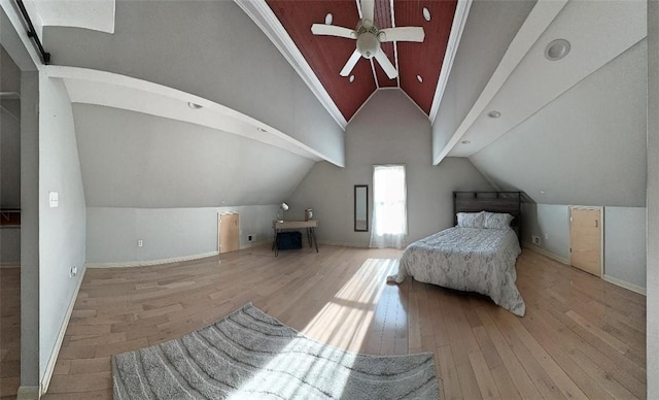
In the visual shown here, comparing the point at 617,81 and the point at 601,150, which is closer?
the point at 617,81

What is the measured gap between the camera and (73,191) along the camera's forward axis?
9.37 feet

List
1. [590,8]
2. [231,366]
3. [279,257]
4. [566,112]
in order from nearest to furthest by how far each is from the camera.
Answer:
[590,8] < [231,366] < [566,112] < [279,257]

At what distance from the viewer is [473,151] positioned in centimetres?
486

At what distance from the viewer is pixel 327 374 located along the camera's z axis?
174cm

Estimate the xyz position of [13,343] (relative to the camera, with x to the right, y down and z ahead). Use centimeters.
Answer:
(-245, 112, 204)

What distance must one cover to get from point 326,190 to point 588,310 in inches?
192

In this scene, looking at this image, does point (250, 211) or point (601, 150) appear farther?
point (250, 211)

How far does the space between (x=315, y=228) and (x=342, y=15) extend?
4589mm

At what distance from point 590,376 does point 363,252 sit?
4.11 meters

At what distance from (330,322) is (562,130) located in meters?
3.10

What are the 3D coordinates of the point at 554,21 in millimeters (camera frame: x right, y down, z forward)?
(1215, -965, 1416)

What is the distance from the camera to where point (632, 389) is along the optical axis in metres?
1.52

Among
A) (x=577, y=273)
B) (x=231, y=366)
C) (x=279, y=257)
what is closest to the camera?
(x=231, y=366)

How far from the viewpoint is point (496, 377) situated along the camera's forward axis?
1.65m

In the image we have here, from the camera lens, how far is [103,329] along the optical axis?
91.2 inches

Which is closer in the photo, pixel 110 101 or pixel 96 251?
pixel 110 101

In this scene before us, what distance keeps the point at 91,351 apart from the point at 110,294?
1.32 metres

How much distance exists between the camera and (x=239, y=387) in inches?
64.5

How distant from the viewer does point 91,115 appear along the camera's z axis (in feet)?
9.42

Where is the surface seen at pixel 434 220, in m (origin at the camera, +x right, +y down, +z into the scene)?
(2.34, 0.45, 5.88)

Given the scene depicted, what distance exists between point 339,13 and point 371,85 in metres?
2.87

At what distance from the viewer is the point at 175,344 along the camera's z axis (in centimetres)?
207
